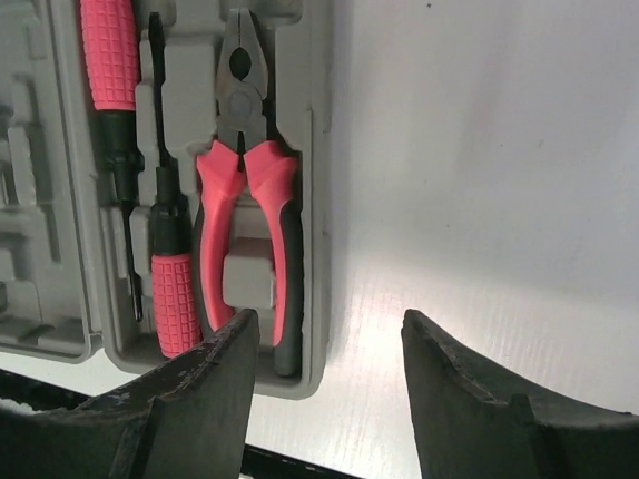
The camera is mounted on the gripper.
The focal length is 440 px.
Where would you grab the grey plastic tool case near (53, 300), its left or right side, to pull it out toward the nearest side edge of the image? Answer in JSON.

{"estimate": "left"}

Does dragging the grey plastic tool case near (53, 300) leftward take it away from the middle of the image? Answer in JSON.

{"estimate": "yes"}

